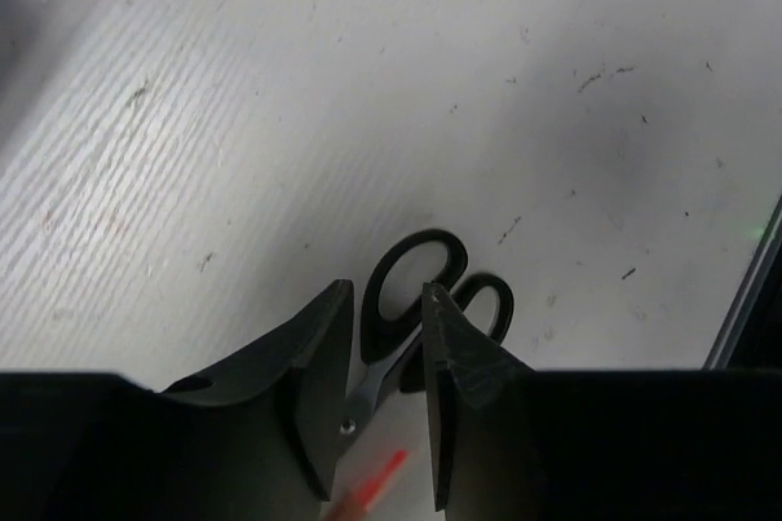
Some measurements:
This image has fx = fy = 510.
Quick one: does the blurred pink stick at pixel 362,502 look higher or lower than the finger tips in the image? lower
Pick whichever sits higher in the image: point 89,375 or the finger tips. the finger tips
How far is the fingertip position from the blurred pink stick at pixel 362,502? approximately 10.8 cm
